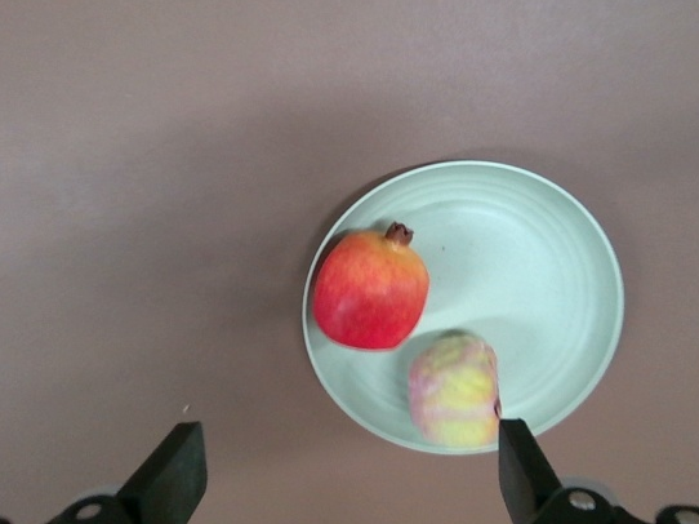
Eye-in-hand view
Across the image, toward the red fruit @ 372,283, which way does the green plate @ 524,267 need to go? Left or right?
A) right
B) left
B
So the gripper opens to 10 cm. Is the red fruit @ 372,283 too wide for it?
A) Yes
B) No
B
